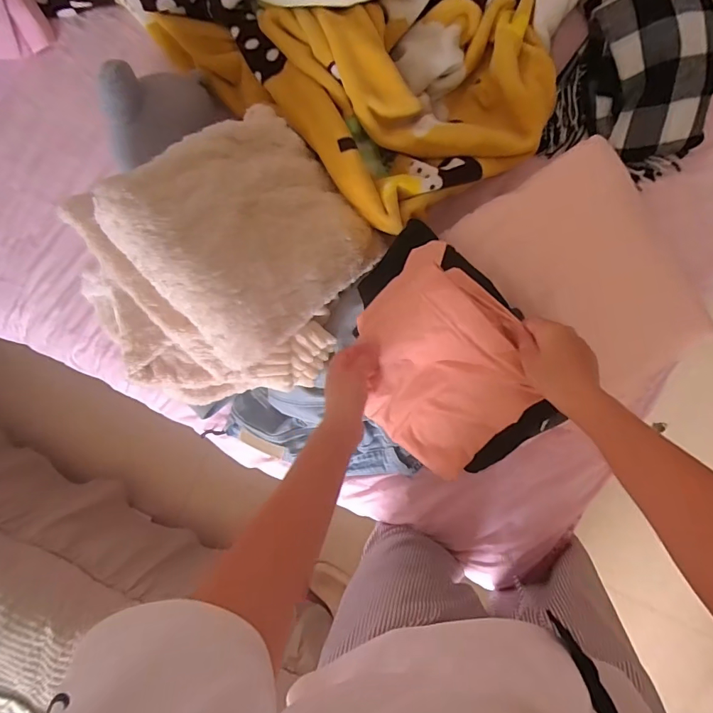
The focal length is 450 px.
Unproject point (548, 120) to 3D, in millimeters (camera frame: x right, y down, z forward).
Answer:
(298, -366, 694)

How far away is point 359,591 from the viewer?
59.8 cm

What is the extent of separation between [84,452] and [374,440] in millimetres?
1072

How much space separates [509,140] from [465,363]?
14.67 inches

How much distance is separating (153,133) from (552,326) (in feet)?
1.988

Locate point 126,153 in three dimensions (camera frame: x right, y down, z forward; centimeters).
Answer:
(-32.5, -28.8, 63.3)

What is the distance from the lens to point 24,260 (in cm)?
77.9

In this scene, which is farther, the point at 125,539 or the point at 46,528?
the point at 125,539

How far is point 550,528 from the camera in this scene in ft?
2.485

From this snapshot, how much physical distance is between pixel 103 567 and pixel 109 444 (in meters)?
0.500

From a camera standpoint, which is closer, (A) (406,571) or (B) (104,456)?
(A) (406,571)

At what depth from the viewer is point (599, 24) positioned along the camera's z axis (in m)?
0.655

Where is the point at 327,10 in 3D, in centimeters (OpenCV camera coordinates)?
(-4.0, -47.5, 61.5)

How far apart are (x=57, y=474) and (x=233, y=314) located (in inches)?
42.29

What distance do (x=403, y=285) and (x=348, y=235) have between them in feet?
0.531

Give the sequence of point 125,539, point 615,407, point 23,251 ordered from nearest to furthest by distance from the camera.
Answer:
1. point 615,407
2. point 23,251
3. point 125,539

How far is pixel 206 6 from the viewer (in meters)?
0.690

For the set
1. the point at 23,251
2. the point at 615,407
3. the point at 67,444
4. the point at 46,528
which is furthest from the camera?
the point at 67,444

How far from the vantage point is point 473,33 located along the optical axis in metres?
0.687

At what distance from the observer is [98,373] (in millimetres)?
840

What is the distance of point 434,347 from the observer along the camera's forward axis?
0.534m

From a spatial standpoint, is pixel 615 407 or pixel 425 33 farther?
pixel 425 33

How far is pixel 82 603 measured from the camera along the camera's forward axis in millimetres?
967
